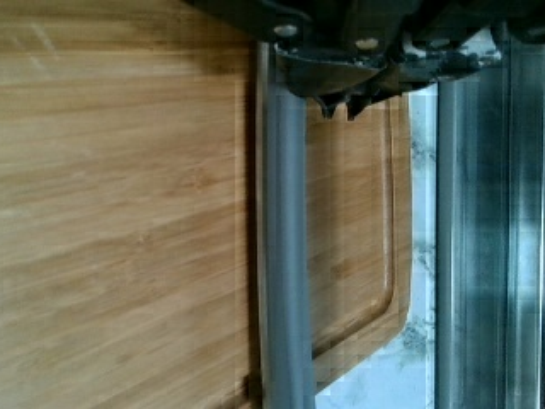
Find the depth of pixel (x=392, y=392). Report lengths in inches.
Maybe 11.4 in.

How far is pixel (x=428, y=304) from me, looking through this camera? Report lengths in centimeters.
Approximately 31.3 cm.

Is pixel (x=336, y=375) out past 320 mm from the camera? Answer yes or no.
No

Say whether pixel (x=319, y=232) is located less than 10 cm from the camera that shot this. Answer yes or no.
No

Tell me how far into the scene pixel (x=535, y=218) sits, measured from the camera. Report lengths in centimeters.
30.1 cm from the camera.

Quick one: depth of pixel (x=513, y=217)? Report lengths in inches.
12.1 in or so.

